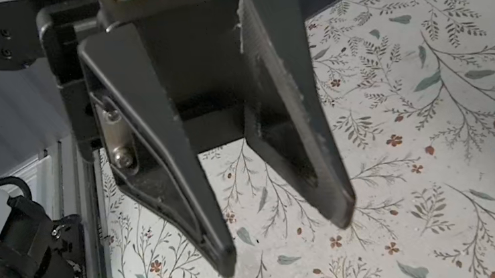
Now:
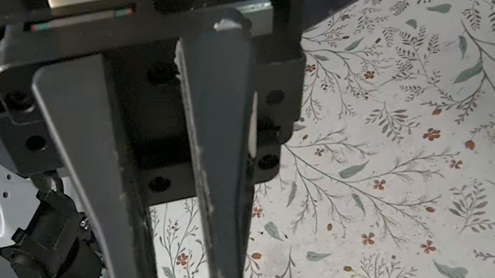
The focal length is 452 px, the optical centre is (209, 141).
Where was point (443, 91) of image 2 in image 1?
[405, 99]
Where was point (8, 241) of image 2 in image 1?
out of view
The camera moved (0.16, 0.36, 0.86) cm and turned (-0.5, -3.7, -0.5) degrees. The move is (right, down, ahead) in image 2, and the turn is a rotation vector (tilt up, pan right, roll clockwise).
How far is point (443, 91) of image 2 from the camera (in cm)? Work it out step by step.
Same point in image 1: (405, 99)
Lens distortion: small
With the camera's turn undone = (405, 99) rotated by (0.5, 3.7, 0.5) degrees = (441, 96)
Disparity in y = 96 - 91 = 5 px, too small to triangulate
Estimated depth: about 52.3 cm
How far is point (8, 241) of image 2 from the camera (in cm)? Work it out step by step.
Same point in image 1: out of view, so can't triangulate
Estimated depth: about 46.3 cm
